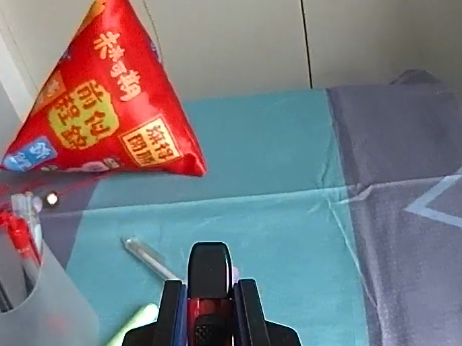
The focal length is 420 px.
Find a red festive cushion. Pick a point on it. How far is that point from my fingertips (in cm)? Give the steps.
Where the fingertips would meet: pixel (210, 299), depth ≈ 12.9 cm
Red festive cushion: pixel (108, 108), depth ≈ 36.7 cm
Forward = object depth - fingertip depth = 36.7 - 12.9 = 23.8 cm
Right of the fingertips ≈ -9.1 cm
Down from the fingertips ≈ -10.5 cm
Distance = √(forward² + right² + down²) = √(23.8² + (-9.1)² + (-10.5)²) = 27.6 cm
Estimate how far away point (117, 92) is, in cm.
36.5
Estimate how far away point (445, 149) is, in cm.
35.8
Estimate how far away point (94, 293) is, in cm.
33.3
